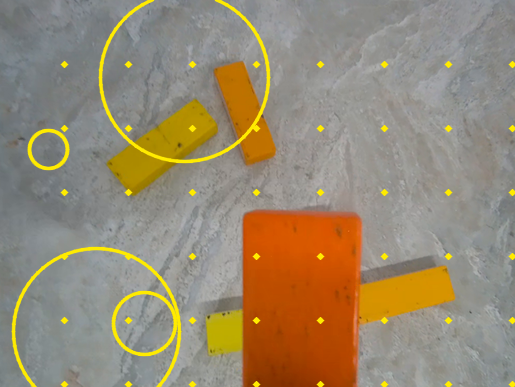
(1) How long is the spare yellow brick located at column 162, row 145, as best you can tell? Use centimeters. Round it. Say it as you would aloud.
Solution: nine centimetres
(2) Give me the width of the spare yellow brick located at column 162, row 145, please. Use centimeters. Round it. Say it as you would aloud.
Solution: three centimetres
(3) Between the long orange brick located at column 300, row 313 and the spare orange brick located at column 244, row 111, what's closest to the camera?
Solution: the long orange brick
